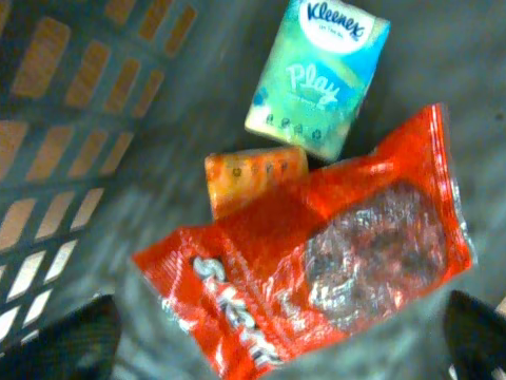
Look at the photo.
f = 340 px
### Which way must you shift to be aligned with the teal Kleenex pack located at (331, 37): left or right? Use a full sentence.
To bring the tool in line with the teal Kleenex pack located at (331, 37), nudge it right.

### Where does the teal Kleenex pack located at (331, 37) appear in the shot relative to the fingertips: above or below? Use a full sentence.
In the shot, the teal Kleenex pack located at (331, 37) is above the fingertips.

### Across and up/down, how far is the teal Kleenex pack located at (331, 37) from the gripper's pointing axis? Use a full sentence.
Aligning the claw with the teal Kleenex pack located at (331, 37) in the gripper's frame takes 24 millimetres to the right and 66 millimetres up.

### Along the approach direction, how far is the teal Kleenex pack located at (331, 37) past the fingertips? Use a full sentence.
The remaining forward travel before the fingers are even with the teal Kleenex pack located at (331, 37) is 111 millimetres.

